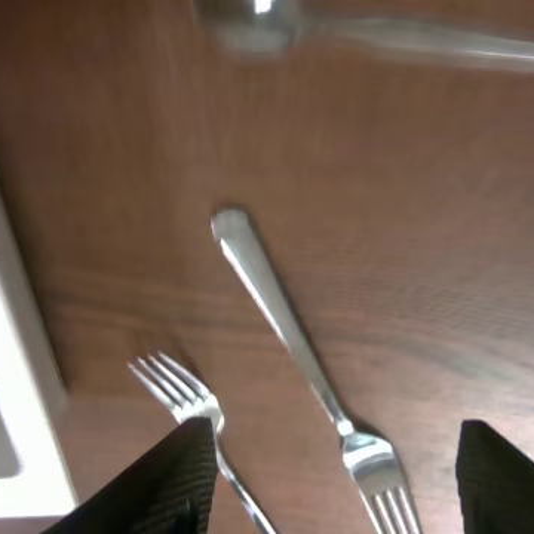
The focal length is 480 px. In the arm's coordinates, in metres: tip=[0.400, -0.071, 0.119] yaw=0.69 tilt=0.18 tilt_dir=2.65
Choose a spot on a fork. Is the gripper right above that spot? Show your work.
Fork: at (370, 459)
Spot straight below the gripper: (351, 269)
Gap right in the image ≈ 0.011 m
Gap up in the image ≈ -0.100 m
Image right, in the arm's axes = (cos(yaw), sin(yaw)) = (cos(0.69), sin(0.69)) = (0.771, 0.637)
Image up, in the arm's axes = (-sin(yaw), cos(yaw)) = (-0.637, 0.771)
Move = gap right · image right + gap up · image up = 0.011 · (0.771, 0.637) + (-0.100) · (-0.637, 0.771) = (0.072, -0.070) m
New position = tip + move = (0.400, -0.071) + (0.072, -0.070) = (0.472, -0.141) m
Length of the move = √(0.072² + (-0.070)²) = 0.100 m
Lined up (within 0.02 m)? 0.100 ≥ 0.02, so no
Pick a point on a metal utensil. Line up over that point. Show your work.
Metal utensil: at (257, 27)
Spot straight below the gripper: (351, 269)
Gap right in the image ≈ -0.039 m
Gap up in the image ≈ 0.101 m
Image right, in the arm's axes = (cos(yaw), sin(yaw)) = (cos(0.69), sin(0.69)) = (0.771, 0.637)
Image up, in the arm's axes = (-sin(yaw), cos(yaw)) = (-0.637, 0.771)
Move = gap right · image right + gap up · image up = -0.039 · (0.771, 0.637) + 0.101 · (-0.637, 0.771) = (-0.094, 0.053) m
New position = tip + move = (0.400, -0.071) + (-0.094, 0.053) = (0.306, -0.018) m
Length of the move = √((-0.094)² + 0.053²) = 0.108 m
Lined up before moving (within 0.02 m)? 0.108 ≥ 0.02, so no
